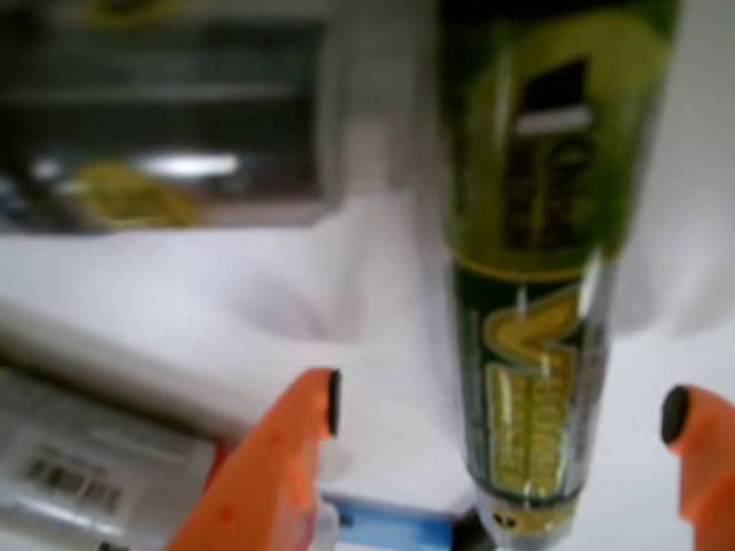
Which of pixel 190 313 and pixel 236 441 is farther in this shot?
pixel 236 441

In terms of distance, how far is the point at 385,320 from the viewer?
0.068 m

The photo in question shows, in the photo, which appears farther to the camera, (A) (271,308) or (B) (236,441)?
(B) (236,441)

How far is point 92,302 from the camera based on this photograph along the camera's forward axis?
0.065m

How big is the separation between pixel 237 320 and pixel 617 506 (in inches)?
4.59

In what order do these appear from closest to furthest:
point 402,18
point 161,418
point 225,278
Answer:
point 402,18 → point 225,278 → point 161,418

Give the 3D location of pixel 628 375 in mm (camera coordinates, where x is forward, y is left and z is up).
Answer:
(76, -48, -18)

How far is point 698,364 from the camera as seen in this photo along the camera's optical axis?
0.074 meters

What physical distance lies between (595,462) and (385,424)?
5.4 centimetres

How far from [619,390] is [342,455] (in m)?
0.062

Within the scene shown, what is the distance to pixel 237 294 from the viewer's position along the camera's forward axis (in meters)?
0.064

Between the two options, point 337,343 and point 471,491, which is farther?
point 471,491

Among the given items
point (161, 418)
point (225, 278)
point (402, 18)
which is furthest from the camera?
point (161, 418)

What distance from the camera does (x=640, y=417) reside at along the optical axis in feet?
0.277

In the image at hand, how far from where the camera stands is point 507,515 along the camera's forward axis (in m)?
0.067

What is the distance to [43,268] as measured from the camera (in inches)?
2.41

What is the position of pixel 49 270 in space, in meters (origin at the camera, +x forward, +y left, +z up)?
(0.061, 0.052, 0.002)

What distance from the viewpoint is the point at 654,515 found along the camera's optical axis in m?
0.115

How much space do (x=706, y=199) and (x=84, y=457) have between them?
0.344ft

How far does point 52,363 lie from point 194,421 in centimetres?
2.9

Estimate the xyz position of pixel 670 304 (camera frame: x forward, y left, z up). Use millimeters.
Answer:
(65, -48, -4)

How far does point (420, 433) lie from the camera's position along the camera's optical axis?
0.088 m

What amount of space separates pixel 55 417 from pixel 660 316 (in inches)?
4.17
